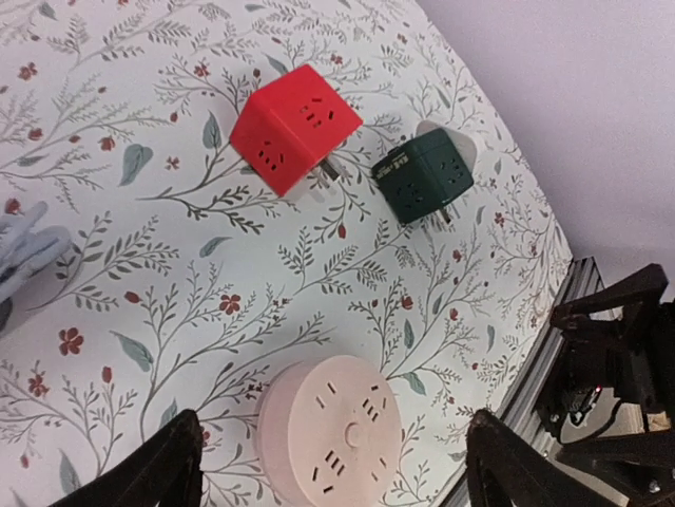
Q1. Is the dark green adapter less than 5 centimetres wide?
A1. No.

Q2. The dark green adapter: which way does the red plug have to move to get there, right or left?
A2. right

